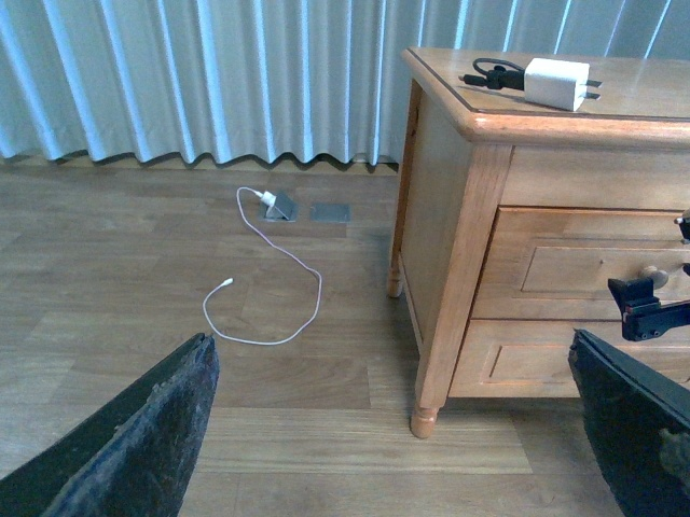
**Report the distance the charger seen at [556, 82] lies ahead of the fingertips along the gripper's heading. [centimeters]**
31.8 centimeters

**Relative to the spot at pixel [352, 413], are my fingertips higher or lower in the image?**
higher

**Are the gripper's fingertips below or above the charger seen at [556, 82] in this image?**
below

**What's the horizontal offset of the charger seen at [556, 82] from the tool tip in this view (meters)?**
right 0.174 meters

